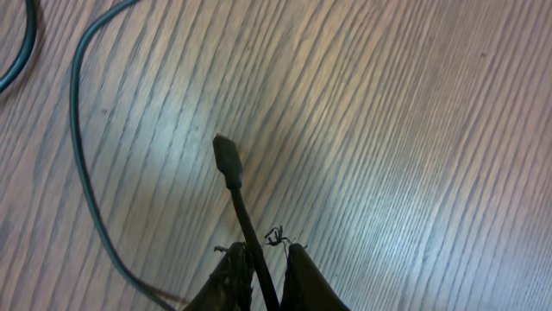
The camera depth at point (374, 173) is 0.22 metres.
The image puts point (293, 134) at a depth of 0.20 metres.
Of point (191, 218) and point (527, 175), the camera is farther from point (527, 175).
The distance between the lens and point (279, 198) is 0.20 metres.
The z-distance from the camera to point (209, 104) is 0.19 metres.
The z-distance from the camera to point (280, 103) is 0.20 metres.
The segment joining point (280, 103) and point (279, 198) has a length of 0.07 metres.
